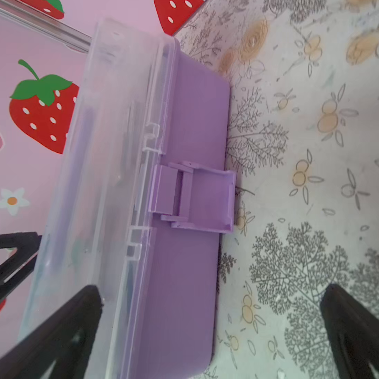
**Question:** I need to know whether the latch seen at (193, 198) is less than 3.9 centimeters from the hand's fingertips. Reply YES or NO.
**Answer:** NO

